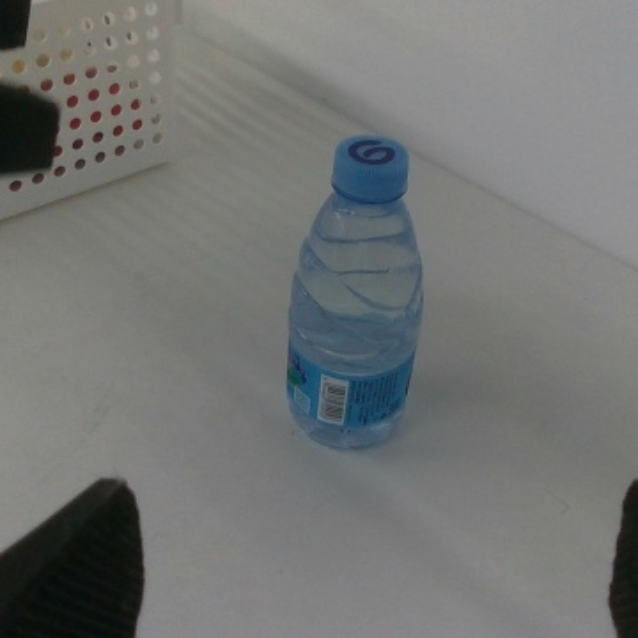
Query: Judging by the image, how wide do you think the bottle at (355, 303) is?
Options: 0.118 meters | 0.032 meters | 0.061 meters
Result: 0.061 meters
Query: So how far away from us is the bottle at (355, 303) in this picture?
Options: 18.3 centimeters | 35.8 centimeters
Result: 35.8 centimeters
